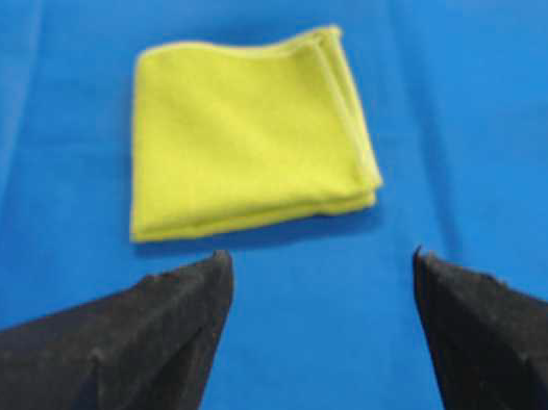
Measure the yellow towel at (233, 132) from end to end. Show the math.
Physical size ~ 14.6 cm
Opposite edges: (132, 147), (363, 114)
Size in the image = sqrt((363 - 132)**2 + (147 - 114)**2) = 233 px
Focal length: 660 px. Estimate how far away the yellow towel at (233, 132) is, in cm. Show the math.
Distance = focal length * physical size / size in the image = 660 * 14.6 / 233 = 41.4 cm
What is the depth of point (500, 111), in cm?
43.5
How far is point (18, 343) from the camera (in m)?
0.097
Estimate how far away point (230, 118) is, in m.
0.418
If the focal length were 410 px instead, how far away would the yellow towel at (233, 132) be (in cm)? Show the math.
Distance = focal length * physical size / size in the image = 410 * 14.6 / 233 = 25.7 cm
